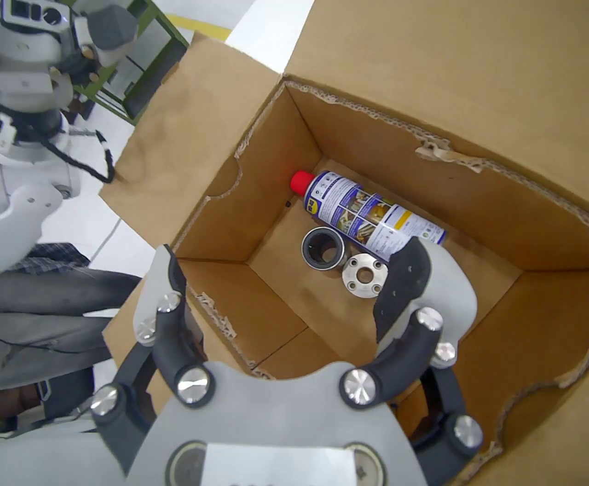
Input: how much deeper in the frame is the round metal flange at pixel (363,275) than the blue-and-white spray can at pixel (368,215)
Output: 1.7 inches
Input: How far away does the spot at pixel (474,112) sit from the point where this was shot?
Output: 5.3 inches
Input: Checking: how far is the round metal flange at pixel (363,275) from the blue-and-white spray can at pixel (368,215)?
Output: 3.5 inches
Input: Tell me the distance between the camera and the spot at pixel (460,348).
Output: 9.2 inches
Input: Based on this photo, what's the distance between the spot at pixel (508,326) and the spot at pixel (246,196)?
Output: 11.9 inches
